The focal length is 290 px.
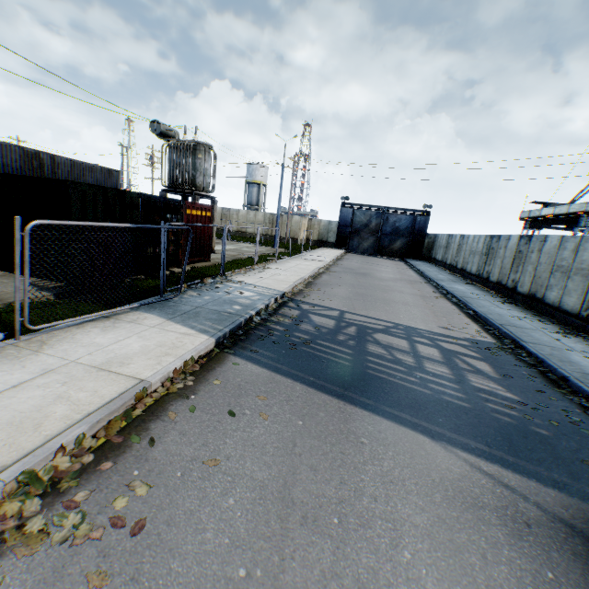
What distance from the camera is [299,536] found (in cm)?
271

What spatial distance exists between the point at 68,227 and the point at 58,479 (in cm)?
784

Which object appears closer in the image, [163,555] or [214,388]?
[163,555]

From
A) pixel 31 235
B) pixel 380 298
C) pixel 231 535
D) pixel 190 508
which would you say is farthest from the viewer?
pixel 380 298

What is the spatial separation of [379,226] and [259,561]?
3913 centimetres

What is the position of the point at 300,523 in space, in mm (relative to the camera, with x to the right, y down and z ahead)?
(57, 2195, 2826)

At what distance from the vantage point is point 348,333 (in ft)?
26.9

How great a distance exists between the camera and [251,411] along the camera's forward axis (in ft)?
14.3

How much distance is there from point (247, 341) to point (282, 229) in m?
32.6

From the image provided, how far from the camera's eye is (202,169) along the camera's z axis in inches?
683

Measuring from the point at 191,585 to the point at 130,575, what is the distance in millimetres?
485

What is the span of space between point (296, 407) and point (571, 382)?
6263 mm

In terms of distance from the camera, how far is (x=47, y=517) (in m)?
2.61

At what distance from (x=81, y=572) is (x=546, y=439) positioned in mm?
5997

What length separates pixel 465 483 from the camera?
3.53 metres

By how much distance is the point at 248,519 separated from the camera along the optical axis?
2.80m

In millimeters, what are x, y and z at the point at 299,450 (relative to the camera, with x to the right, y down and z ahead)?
(64, 1978, 3734)

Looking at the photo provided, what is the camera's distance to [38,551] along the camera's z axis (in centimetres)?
235

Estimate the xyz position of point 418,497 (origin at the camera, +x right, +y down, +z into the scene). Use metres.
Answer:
(1.37, 2.25, 3.27)

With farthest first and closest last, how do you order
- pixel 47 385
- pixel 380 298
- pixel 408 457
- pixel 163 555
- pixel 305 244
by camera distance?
pixel 305 244 → pixel 380 298 → pixel 47 385 → pixel 408 457 → pixel 163 555

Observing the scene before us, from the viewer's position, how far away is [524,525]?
3.09 m

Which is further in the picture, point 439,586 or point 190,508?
point 190,508

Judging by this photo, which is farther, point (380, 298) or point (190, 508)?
point (380, 298)
